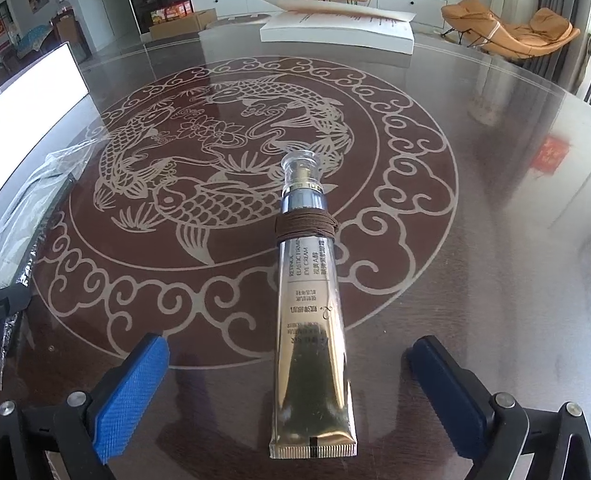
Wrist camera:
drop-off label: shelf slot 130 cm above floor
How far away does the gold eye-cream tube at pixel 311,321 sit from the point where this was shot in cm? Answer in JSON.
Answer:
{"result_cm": 9.7}
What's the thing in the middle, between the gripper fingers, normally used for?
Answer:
It's a squeeze tube, normally used to hold and dispense a cream or paste.
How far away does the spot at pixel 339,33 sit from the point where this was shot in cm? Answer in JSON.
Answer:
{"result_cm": 30.8}
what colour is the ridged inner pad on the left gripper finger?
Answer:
Bright blue
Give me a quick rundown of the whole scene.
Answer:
A shiny metallic tube with a dark band wrapped near its cap lies on a glossy dark table, with a gripper finger on either side. The table has a round decorative pattern with fish and flowers inside a scrolled border. Further back there's a white slab-like item, a tan chair or cushion, and a cardboard box.
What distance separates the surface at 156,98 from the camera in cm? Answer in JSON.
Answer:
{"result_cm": 26.5}
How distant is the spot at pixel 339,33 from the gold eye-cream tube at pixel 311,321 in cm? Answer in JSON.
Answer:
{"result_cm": 37.0}
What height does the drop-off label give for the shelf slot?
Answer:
The label puts the shelf slot at 130 cm above the floor.
